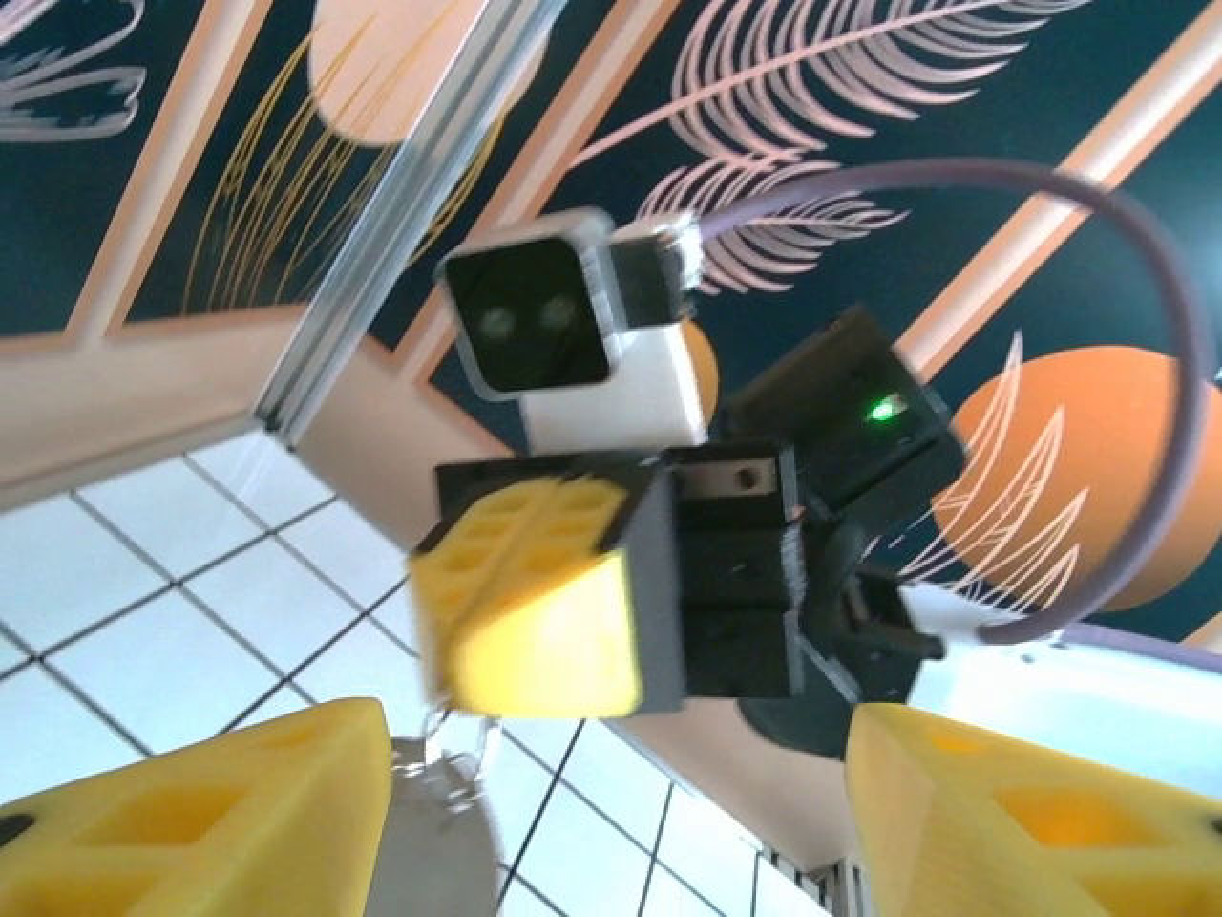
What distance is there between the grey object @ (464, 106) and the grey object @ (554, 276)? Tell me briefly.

Close to 52.2 centimeters.

